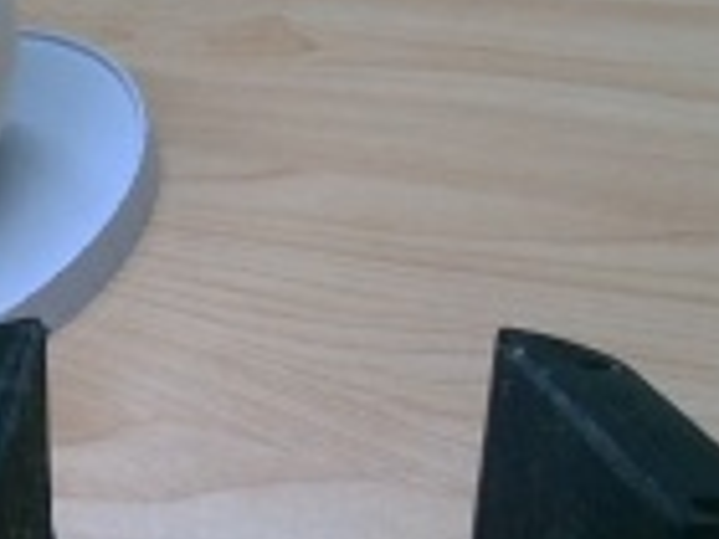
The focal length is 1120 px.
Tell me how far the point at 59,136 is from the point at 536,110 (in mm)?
138

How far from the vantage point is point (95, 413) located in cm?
26.4

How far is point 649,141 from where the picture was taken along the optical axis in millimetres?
320

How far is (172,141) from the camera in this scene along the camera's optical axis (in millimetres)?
343

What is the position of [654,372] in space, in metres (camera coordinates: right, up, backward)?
(0.064, -0.024, -0.261)

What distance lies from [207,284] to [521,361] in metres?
0.202

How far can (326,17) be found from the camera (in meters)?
0.385

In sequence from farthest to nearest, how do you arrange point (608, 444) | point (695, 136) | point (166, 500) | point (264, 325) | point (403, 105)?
point (403, 105), point (695, 136), point (264, 325), point (166, 500), point (608, 444)

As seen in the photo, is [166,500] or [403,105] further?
[403,105]

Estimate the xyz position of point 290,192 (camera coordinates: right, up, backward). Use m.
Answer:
(-0.021, 0.021, -0.319)

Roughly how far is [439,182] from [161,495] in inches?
4.79

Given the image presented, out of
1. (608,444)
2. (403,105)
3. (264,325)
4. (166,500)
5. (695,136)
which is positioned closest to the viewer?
(608,444)

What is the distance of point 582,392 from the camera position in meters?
0.094

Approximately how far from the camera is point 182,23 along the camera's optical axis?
39.2 cm

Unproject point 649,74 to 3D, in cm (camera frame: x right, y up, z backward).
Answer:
(8.0, 5.5, -34.1)

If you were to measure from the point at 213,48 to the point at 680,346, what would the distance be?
7.44 inches

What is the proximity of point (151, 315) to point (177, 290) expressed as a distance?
1.1 centimetres

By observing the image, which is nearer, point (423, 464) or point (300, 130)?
point (423, 464)

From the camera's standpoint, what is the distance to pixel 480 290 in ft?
0.933

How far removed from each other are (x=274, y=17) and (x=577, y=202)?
0.138 m

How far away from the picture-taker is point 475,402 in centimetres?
25.8

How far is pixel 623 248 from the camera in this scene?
0.954ft

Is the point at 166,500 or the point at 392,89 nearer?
the point at 166,500
